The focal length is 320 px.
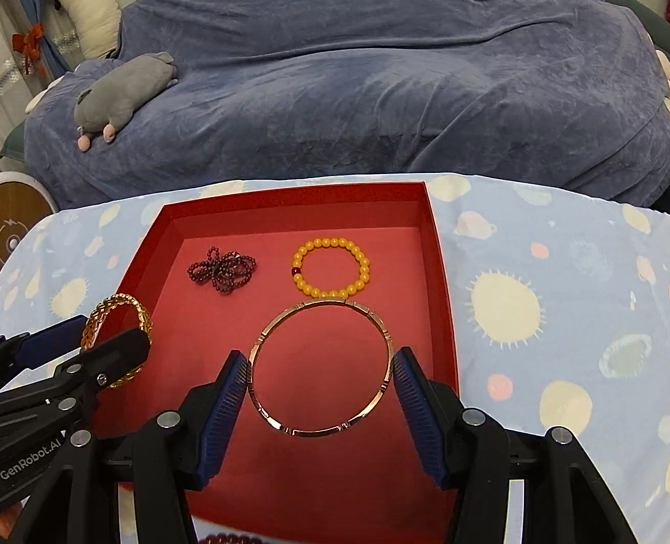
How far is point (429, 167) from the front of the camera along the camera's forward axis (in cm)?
69.8

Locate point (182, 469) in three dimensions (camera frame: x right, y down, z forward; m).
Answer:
(-0.036, 0.047, 0.058)

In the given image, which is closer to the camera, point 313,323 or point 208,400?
point 208,400

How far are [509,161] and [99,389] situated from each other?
82.0 cm

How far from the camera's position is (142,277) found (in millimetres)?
239

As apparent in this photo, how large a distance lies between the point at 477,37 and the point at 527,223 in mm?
875

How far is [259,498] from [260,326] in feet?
0.41

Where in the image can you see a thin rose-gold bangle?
[322, 306]

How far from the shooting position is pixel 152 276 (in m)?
0.25

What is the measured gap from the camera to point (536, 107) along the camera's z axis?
1.831 ft

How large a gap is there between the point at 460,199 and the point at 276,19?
3.228 feet

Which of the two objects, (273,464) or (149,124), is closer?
(273,464)

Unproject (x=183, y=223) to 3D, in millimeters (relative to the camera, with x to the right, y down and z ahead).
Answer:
(-149, -48, 286)

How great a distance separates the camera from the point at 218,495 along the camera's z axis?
154 millimetres

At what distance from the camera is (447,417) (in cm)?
7.7

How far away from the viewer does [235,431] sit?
18.2cm

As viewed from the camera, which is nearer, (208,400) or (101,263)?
(208,400)

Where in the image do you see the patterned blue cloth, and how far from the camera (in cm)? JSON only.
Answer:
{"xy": [576, 344], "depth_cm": 18.4}

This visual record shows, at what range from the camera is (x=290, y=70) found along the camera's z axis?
739 mm
